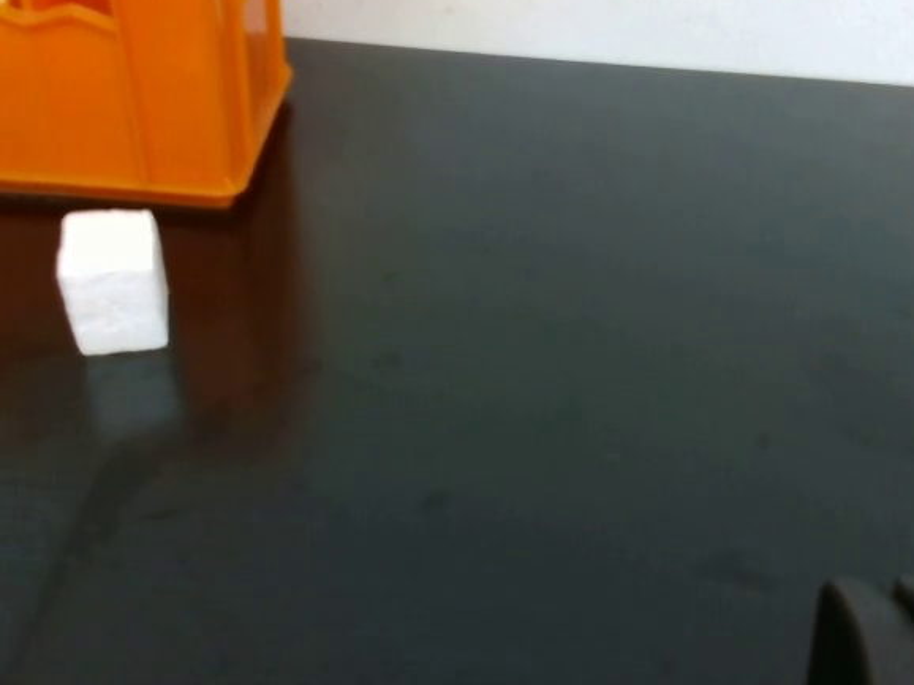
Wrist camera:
Operator: longest dimension the white cube @ column 113, row 282
I need it in cm.
Robot: Maybe 4.7 cm.
